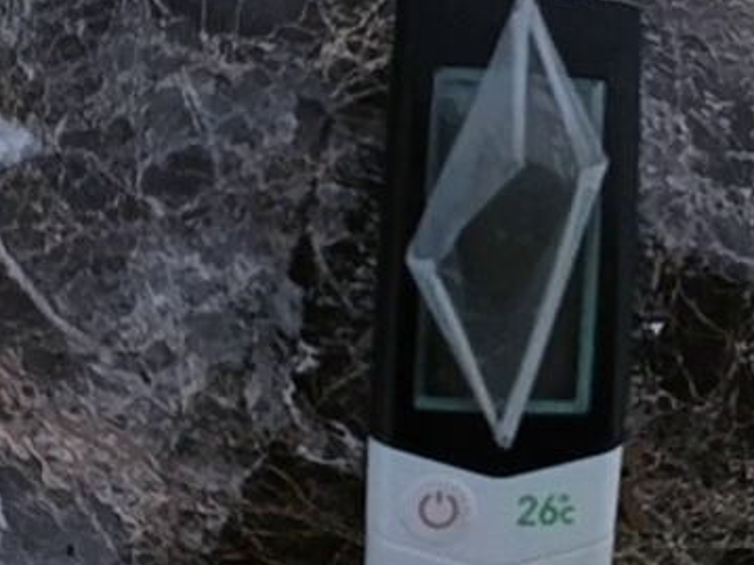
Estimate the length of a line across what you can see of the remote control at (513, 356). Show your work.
Physical size: about 2.8 cm
Endpoints: (376, 348), (627, 363)
Apparent size = sqrt((627 - 376)^2 + (363 - 348)^2) = 251 px
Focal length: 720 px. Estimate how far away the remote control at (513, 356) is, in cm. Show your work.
Depth = focal length * physical size / apparent size = 720 * 2.8 / 251 = 8.0 cm
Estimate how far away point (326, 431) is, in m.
0.098
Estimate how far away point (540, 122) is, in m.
0.077
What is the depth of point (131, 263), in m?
0.097
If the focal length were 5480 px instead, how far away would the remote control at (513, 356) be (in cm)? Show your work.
Depth = focal length * physical size / apparent size = 5480 * 2.8 / 251 = 61.1 cm
